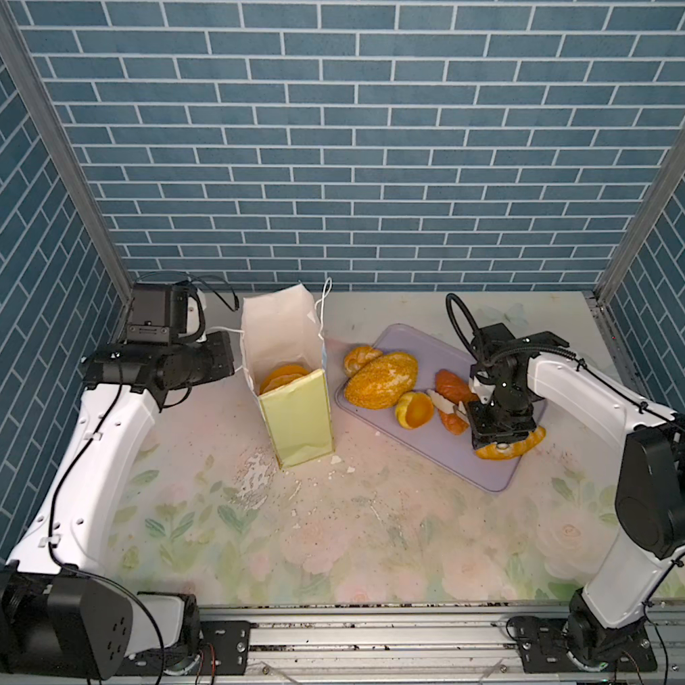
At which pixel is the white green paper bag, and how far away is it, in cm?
(282, 327), 93.2 cm
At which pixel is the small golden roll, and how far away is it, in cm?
(356, 360), 104.3 cm
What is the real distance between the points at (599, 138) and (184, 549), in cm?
108.3
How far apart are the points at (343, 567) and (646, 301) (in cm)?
87.6
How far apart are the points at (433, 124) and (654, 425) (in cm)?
68.2
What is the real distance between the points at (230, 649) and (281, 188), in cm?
84.5
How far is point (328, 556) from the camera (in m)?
0.84
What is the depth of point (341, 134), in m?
0.96
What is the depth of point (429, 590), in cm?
81.1
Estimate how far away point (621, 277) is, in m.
1.22
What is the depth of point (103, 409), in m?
0.49
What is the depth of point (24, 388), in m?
0.87
